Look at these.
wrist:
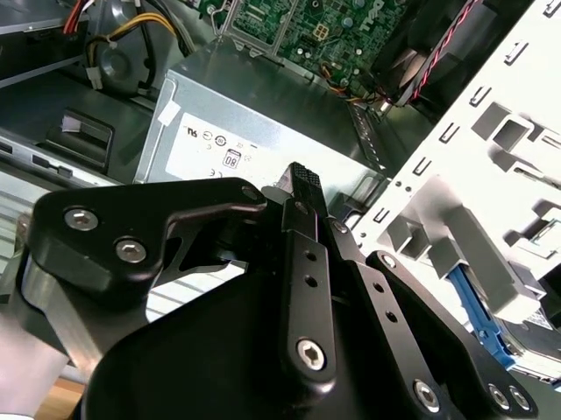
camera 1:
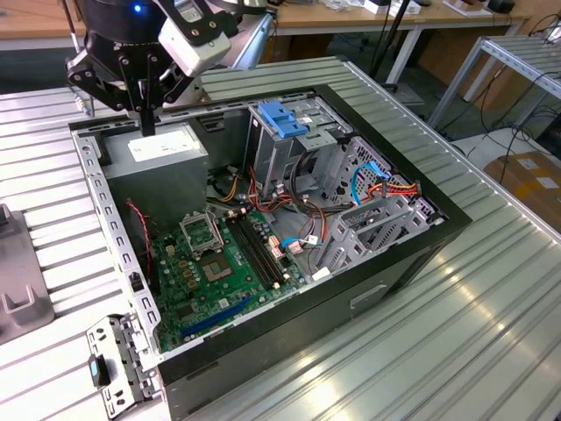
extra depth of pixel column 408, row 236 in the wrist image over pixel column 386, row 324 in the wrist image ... 302 millimeters
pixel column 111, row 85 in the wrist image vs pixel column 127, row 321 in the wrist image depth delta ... 268 millimeters
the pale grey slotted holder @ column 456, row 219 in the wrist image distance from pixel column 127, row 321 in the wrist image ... 403 millimeters
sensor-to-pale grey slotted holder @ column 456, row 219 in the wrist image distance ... 397 millimeters
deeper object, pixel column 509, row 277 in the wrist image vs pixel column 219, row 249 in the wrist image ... Pixel column 509, row 277 in the wrist image
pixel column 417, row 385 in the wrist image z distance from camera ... 64 millimeters
